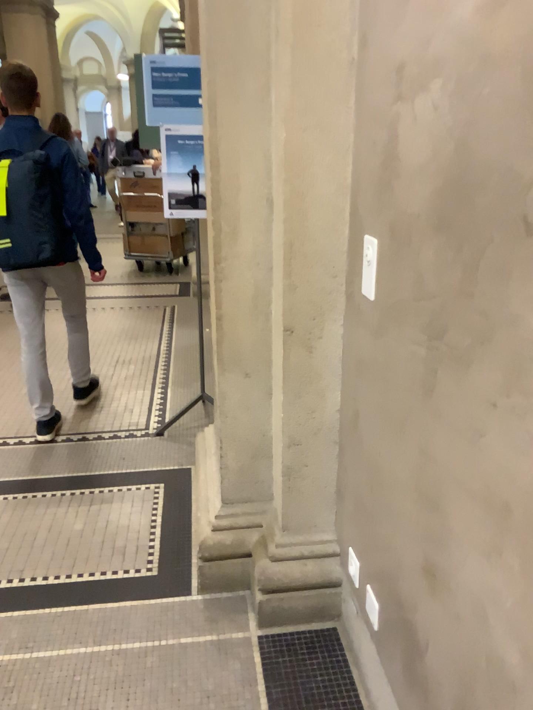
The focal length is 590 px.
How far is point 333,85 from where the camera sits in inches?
56.3

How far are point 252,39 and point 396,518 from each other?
125cm

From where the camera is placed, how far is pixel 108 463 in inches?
110

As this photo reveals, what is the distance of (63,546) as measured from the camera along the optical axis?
223 centimetres

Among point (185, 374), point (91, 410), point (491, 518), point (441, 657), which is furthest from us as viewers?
point (185, 374)

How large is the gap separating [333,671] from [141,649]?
0.58 meters

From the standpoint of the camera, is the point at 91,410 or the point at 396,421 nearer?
the point at 396,421

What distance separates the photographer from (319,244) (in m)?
1.56

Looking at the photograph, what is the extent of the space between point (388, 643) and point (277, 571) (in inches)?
19.8

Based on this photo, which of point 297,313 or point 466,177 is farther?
point 297,313

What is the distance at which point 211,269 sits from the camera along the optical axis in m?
1.75

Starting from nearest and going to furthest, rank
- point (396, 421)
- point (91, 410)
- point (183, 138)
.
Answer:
1. point (396, 421)
2. point (183, 138)
3. point (91, 410)

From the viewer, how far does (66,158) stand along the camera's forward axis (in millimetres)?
2777

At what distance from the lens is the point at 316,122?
1456 mm

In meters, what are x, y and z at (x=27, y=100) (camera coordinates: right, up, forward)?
(-1.11, 1.17, 2.71)

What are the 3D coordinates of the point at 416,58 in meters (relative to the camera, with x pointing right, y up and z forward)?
(0.27, 0.53, 1.05)

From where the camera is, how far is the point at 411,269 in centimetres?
114

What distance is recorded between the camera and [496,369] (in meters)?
0.83

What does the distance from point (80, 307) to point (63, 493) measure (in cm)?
99

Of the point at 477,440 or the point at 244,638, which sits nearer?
the point at 477,440

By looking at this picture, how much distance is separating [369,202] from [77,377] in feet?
7.55

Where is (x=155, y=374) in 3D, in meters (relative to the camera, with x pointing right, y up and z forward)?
(-0.73, -0.14, 3.83)

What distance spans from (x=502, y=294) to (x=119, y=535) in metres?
1.91
